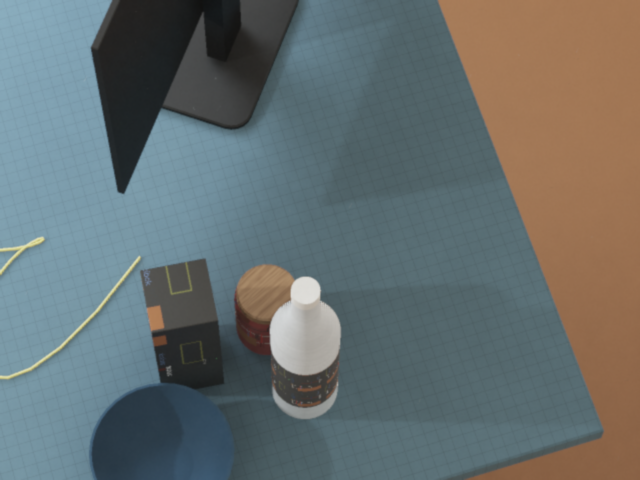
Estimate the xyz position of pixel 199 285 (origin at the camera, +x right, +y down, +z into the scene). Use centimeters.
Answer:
(-13.0, 4.9, 227.3)

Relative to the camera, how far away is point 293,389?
7.678 feet

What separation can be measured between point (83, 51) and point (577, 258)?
1.00m

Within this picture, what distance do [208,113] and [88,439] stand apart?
0.43m

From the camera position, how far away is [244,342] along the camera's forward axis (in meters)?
2.45

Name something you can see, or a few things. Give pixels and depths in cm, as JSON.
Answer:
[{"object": "jar", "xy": [260, 304], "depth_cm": 236.6}, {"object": "box", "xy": [184, 324], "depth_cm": 225.5}]

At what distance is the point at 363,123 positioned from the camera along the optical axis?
8.465 feet

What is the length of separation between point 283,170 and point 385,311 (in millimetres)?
220

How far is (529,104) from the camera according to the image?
11.140 ft

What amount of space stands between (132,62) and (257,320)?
1.077 ft

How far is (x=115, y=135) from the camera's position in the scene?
2.28m

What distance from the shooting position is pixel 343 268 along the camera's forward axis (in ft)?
8.21

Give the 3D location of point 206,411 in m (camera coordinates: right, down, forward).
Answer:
(-0.129, 0.195, 2.391)

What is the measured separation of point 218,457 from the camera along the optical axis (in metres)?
2.38

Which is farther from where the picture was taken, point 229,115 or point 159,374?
point 229,115

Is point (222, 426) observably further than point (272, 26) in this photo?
No

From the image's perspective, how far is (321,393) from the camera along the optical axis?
2.36 meters

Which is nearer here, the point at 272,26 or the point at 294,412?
the point at 294,412
